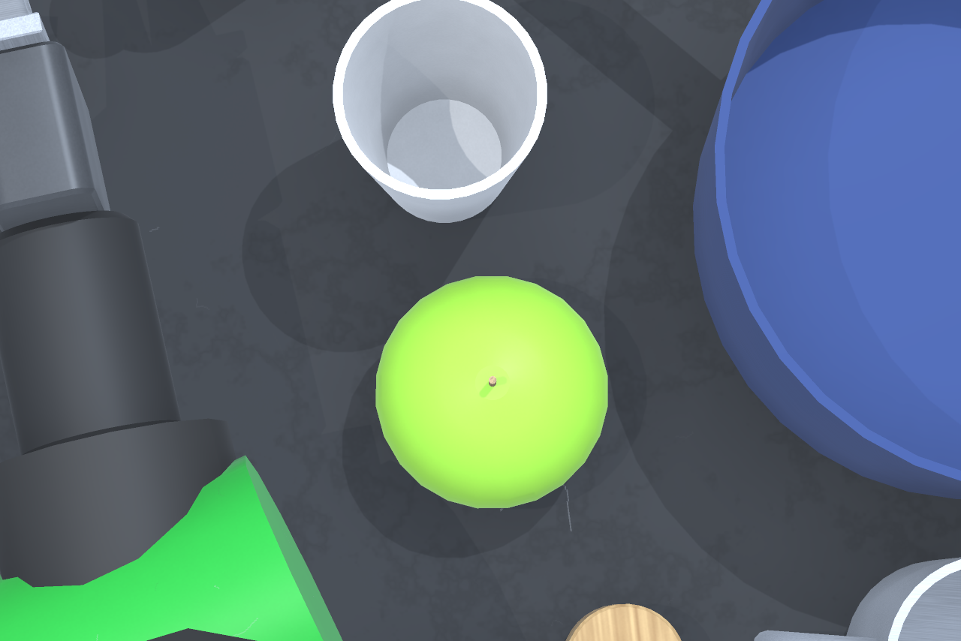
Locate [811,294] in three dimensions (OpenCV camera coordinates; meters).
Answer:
(0.116, -0.009, 0.897)

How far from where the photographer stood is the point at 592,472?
894 mm

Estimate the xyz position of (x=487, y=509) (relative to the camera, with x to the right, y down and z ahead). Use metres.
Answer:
(0.002, 0.065, 0.892)

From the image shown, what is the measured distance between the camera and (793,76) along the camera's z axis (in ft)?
2.97

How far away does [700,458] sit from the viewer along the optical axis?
894 mm

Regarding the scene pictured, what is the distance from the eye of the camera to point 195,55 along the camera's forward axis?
91.0 cm

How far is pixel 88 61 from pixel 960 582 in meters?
0.35

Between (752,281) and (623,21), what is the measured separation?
104 millimetres

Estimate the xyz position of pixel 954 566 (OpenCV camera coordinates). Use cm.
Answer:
(14.7, 7.6, 80.0)

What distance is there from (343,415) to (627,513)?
10.4 cm

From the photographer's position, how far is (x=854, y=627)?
876 millimetres

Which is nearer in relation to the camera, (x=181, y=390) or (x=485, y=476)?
(x=485, y=476)

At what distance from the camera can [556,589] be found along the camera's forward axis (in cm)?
88.9

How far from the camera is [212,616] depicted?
27.64 inches

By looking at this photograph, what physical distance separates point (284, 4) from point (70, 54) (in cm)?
7.7

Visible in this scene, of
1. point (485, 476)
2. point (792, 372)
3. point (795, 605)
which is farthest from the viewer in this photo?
point (795, 605)

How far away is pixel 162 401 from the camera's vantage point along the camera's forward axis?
74.7 cm

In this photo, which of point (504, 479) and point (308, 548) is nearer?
point (504, 479)

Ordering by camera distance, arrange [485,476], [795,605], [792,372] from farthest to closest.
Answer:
[795,605] > [485,476] > [792,372]

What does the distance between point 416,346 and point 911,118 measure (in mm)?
201

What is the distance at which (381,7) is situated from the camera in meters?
0.80

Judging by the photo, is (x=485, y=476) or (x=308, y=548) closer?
(x=485, y=476)

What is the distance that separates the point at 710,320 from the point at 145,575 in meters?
0.27
